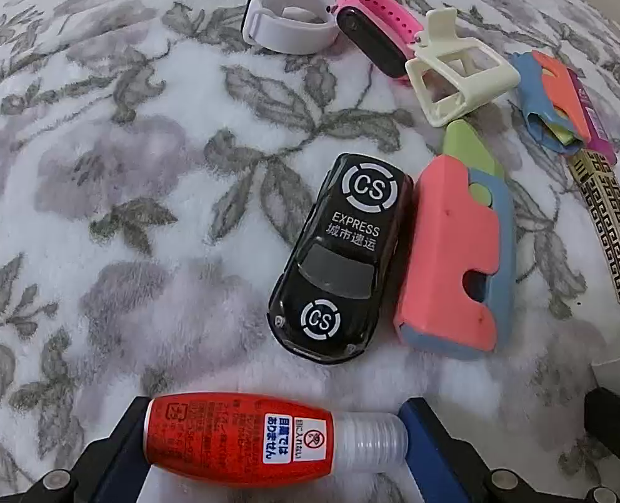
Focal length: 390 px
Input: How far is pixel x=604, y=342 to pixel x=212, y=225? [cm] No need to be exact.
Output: Taking depth into account, pixel x=604, y=342 and pixel x=212, y=225 are 18 centimeters apart.
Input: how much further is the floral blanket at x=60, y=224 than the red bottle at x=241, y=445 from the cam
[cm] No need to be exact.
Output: Along the optical axis, the floral blanket at x=60, y=224 is offset behind the red bottle at x=241, y=445 by 5 centimeters.
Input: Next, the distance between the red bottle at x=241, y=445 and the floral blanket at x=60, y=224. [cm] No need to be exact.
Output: The Euclidean distance from the red bottle at x=241, y=445 to the floral blanket at x=60, y=224 measures 11 centimeters.
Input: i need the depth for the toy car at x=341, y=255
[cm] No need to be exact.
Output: The distance between the lens and the toy car at x=341, y=255 is 11 centimeters.
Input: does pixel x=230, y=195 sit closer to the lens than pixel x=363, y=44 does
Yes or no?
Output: yes
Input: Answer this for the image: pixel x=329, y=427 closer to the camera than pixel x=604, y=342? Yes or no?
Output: yes
